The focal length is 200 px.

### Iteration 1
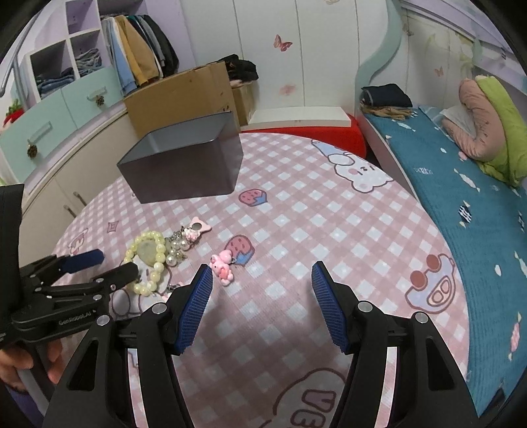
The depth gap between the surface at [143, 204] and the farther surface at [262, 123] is 92.1 cm.

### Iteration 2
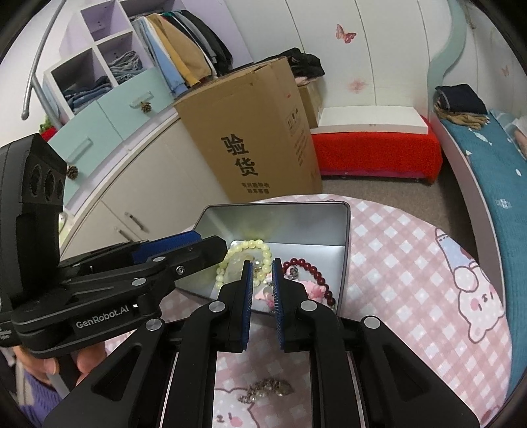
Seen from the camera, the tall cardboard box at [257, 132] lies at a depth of 73.0 cm.
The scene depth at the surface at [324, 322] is 6.6 cm.
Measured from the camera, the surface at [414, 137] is 76.8 cm away.
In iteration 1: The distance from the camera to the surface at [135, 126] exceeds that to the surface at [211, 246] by 62.7 cm.
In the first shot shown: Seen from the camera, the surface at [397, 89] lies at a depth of 89.1 cm.
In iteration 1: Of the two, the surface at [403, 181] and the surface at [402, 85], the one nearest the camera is the surface at [403, 181].
